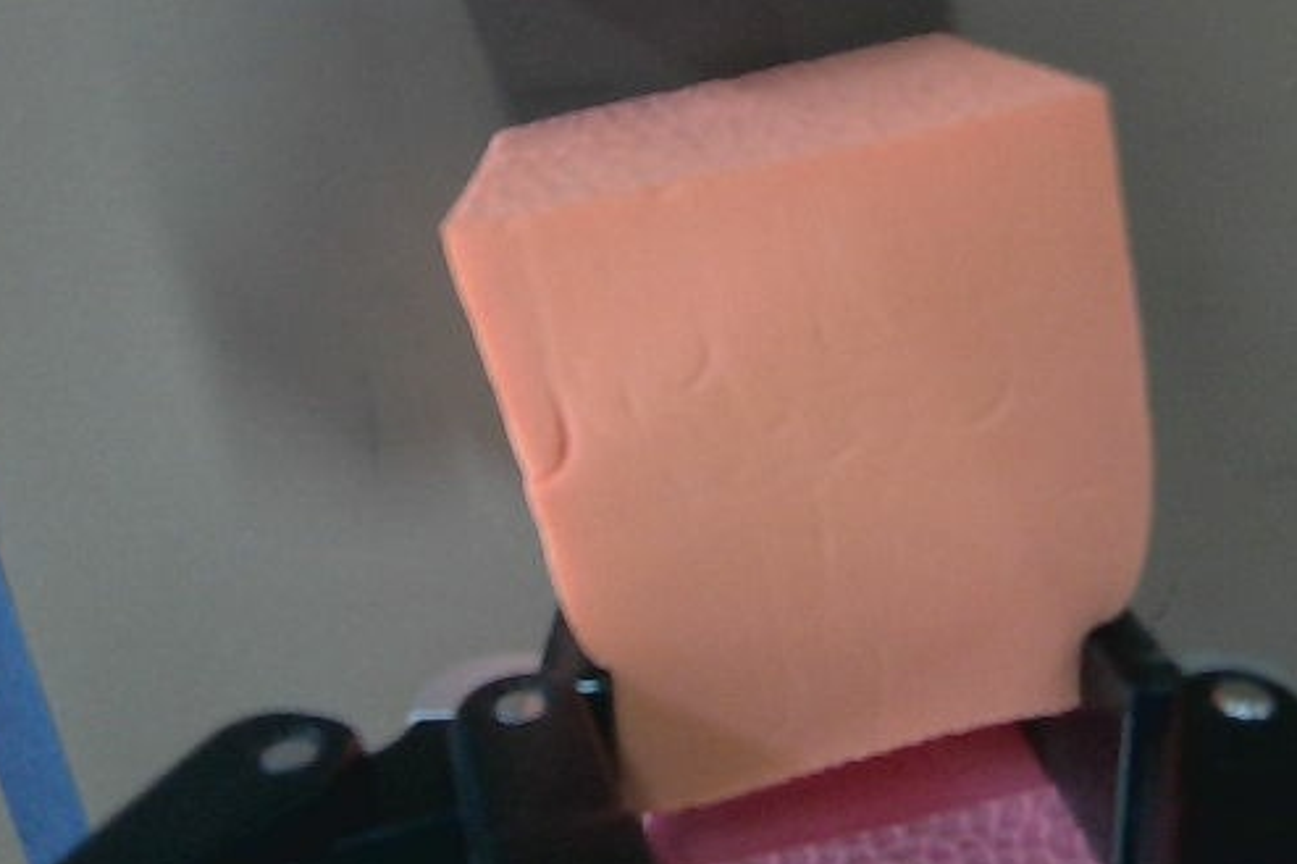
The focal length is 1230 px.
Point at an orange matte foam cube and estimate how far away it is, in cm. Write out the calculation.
Location: (804, 316)
Edges: (526, 486), (1138, 333)
Size in pixels = √((1138 − 526)² + (486 − 333)²) = 631 px
Real size ≈ 6.1 cm
Depth = focal length × real size ÷ size in pixels = 1230 × 6.1 ÷ 631 = 11.9 cm
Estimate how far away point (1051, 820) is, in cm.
13.3
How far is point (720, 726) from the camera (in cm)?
12.2
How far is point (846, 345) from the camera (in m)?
0.116
